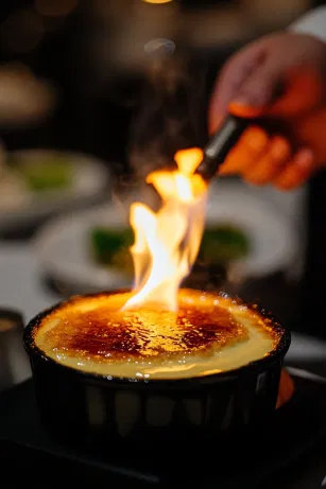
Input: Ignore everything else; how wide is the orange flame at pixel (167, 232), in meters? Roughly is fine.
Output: A grasp on the orange flame at pixel (167, 232) requires a jaw opening of about 0.04 meters.
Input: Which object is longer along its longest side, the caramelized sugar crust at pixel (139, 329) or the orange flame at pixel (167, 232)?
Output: Physically, out of the orange flame at pixel (167, 232) and the caramelized sugar crust at pixel (139, 329), the larger is the caramelized sugar crust.
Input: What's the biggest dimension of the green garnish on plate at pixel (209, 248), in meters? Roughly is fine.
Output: The length of the green garnish on plate at pixel (209, 248) is about 0.14 meters.
